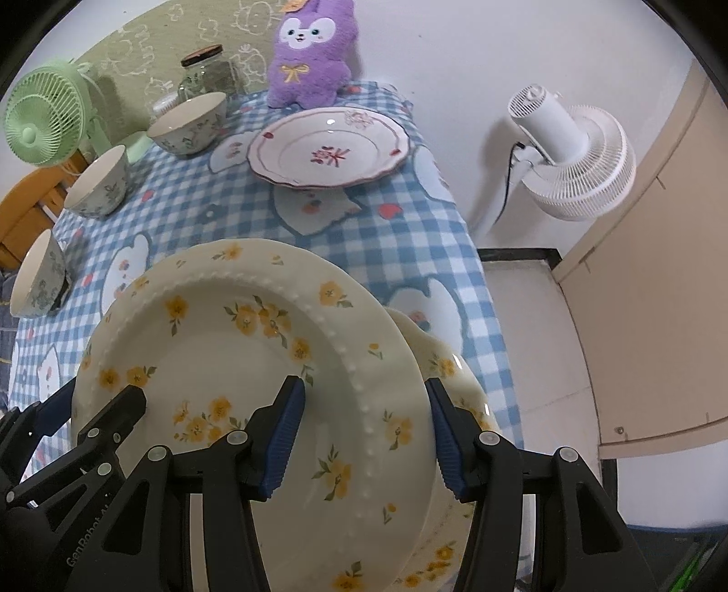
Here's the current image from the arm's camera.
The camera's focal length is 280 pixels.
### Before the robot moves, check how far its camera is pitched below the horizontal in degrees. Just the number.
63

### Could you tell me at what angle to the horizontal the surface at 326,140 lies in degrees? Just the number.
5

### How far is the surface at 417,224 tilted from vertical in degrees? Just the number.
90

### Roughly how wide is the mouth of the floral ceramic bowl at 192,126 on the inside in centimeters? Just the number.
11

